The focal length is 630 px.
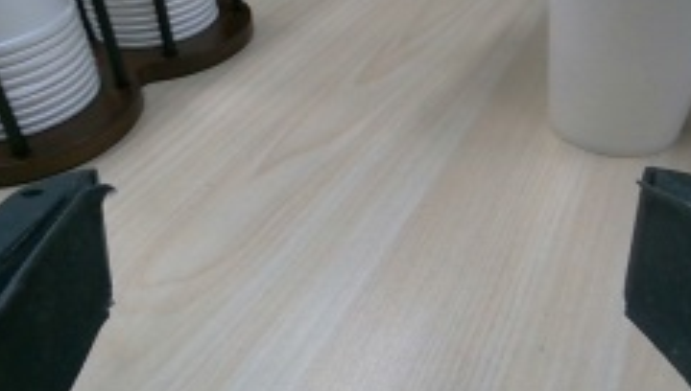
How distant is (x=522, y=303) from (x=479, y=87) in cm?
14.0

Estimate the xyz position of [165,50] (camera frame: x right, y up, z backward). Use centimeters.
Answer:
(-9.8, 7.9, -33.0)

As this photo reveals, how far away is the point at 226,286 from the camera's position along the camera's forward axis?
219 mm

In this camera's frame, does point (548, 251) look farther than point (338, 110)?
No

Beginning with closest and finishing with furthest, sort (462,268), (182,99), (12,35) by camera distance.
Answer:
(462,268) → (12,35) → (182,99)

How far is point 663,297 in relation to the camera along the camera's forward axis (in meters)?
0.090

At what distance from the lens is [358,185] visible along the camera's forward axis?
0.852 feet

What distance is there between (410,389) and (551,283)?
0.064 metres

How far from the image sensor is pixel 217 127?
29.9 cm

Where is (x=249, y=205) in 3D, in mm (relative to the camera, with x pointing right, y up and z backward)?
(-39, -4, -253)

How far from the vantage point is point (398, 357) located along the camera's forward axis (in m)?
0.194

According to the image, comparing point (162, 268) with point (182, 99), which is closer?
point (162, 268)

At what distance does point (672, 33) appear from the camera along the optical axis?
22.8cm

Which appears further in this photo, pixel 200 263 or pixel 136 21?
pixel 136 21

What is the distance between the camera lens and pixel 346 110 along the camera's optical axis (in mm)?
306

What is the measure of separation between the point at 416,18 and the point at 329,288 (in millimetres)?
227

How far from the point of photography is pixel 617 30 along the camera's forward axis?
23.2cm

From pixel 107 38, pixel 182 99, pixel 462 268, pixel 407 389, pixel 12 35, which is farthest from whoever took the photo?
pixel 182 99

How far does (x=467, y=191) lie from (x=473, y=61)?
11.2 centimetres

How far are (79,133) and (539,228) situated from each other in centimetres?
20.2

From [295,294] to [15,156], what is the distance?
14.6 centimetres

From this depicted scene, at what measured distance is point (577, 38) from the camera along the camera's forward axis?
245 millimetres

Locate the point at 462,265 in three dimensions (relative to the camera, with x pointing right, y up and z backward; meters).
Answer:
(0.040, -0.024, -0.222)
